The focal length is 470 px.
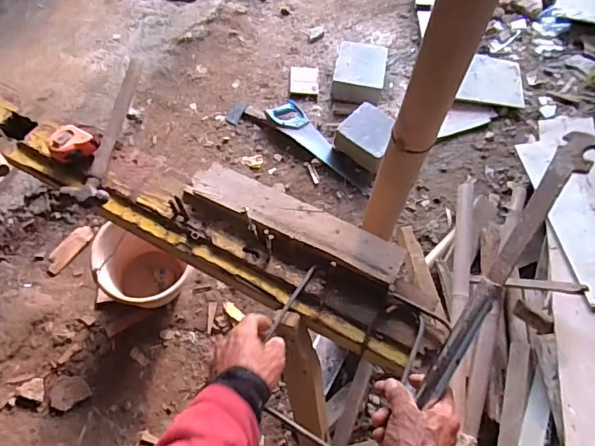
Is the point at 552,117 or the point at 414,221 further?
the point at 552,117

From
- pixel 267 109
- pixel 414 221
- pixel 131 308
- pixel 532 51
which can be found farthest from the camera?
pixel 532 51

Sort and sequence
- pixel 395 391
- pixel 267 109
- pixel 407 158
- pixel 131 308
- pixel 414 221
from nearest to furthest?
pixel 395 391 → pixel 407 158 → pixel 131 308 → pixel 414 221 → pixel 267 109

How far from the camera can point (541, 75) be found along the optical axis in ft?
7.286

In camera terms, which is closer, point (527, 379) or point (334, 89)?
point (527, 379)

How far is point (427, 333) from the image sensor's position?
605 mm

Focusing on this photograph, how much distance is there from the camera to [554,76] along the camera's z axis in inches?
87.12

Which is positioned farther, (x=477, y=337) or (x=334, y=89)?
(x=334, y=89)

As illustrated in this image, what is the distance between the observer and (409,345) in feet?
1.991

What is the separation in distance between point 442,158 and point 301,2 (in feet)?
4.046

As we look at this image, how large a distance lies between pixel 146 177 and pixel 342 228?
32.3 centimetres

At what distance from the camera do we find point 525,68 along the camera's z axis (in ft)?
7.398

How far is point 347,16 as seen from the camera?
2.413m

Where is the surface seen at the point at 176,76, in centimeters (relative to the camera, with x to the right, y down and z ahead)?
(-53.1, -64.4, 205.8)

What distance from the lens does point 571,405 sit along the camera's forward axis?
1145mm

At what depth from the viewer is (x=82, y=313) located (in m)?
1.478

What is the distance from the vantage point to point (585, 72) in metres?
2.237

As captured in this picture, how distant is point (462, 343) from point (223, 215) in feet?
1.207

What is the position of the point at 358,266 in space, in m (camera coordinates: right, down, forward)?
(0.084, 0.059, 0.644)

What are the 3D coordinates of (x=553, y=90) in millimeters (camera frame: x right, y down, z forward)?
(1179, -610, 2164)

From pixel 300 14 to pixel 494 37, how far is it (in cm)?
99.8

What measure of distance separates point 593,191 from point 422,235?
0.577 meters

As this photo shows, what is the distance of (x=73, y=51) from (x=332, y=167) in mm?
1315
